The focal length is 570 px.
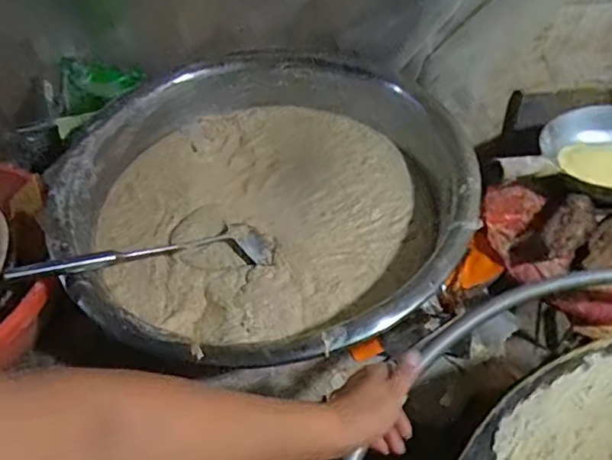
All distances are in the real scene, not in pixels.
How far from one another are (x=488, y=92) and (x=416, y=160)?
22.3 centimetres

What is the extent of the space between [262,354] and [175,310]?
7.13 inches

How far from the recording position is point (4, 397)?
304mm

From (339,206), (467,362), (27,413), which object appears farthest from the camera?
(339,206)

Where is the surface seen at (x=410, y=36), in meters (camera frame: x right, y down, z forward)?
(0.174, -0.321, 0.939)

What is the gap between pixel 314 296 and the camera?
77.1 cm

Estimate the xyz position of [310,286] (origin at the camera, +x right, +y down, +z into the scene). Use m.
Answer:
(0.006, 0.077, 0.781)

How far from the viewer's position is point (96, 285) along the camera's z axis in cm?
71.7

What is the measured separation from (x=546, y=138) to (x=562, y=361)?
18.95 inches

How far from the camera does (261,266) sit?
0.810 metres

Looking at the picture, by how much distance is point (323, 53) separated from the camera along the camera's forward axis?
1034 mm

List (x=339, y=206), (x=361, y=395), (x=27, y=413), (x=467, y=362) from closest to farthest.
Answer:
(x=27, y=413) < (x=361, y=395) < (x=467, y=362) < (x=339, y=206)

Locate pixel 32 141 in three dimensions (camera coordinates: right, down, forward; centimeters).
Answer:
(-50.7, -16.3, 104.8)

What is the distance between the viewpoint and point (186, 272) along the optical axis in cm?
80.2

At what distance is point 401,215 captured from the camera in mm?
856

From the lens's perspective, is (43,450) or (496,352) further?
(496,352)

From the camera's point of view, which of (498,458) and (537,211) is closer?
(498,458)

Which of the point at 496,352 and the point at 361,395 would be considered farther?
the point at 496,352

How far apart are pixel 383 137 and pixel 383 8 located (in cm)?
22.6

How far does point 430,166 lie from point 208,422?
60.3 cm

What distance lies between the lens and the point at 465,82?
945 mm

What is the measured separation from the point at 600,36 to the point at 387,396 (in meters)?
0.809

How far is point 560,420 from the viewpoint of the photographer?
0.530 metres
